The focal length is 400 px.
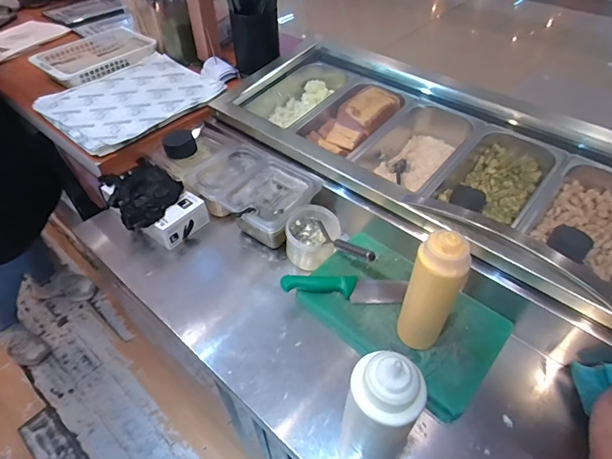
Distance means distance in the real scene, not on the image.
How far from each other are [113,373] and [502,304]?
1416 mm

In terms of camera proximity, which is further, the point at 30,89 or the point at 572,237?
the point at 30,89

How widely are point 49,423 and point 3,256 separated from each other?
1.973 ft

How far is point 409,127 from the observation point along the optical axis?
100.4 cm

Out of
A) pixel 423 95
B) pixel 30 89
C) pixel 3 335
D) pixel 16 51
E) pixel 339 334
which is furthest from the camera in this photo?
pixel 3 335

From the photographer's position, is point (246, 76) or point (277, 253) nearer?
point (277, 253)

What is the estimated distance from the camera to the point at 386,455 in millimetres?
560

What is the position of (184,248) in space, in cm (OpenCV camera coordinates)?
(-26.3, 4.0, 85.9)

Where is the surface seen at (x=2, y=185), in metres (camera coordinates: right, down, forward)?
(-0.893, -0.129, 1.165)

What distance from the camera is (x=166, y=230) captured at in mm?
803

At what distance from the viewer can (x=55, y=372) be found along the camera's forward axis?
150.3cm

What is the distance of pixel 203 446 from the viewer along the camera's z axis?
4.330 ft

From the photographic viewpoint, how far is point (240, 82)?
3.717ft

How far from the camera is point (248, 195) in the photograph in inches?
31.89

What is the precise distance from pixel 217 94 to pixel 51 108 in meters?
0.398

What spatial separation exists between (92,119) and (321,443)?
855 millimetres

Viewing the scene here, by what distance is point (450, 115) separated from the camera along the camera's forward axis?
937mm

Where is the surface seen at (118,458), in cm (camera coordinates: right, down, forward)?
(-60.8, 74.1, 128.4)

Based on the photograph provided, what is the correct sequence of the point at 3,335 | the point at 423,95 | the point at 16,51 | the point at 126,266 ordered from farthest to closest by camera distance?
the point at 3,335
the point at 16,51
the point at 423,95
the point at 126,266

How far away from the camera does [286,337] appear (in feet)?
2.264

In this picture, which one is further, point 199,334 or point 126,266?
point 126,266

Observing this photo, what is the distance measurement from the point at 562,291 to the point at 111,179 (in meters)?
0.873

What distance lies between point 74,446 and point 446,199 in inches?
55.49
